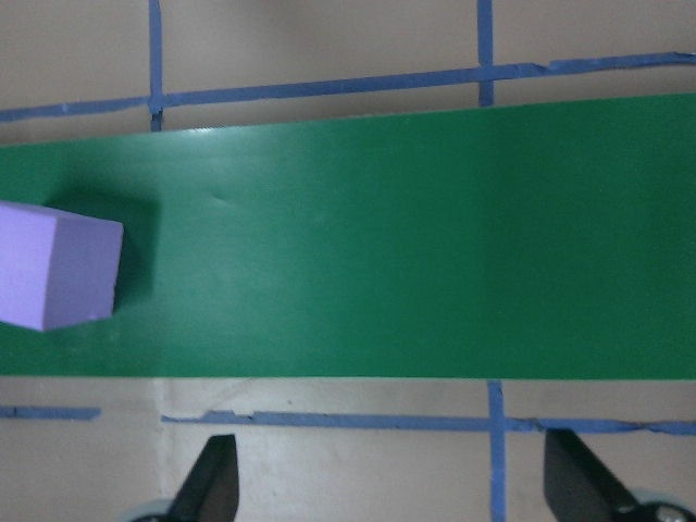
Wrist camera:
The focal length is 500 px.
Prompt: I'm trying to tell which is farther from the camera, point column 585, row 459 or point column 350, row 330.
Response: point column 350, row 330

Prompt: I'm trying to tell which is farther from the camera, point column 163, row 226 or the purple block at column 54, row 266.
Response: point column 163, row 226

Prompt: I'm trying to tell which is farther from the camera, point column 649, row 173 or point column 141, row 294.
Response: point column 141, row 294

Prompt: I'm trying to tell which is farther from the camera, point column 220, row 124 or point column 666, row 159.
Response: point column 220, row 124

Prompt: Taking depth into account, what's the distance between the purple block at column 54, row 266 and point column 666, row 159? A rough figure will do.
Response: 33 centimetres

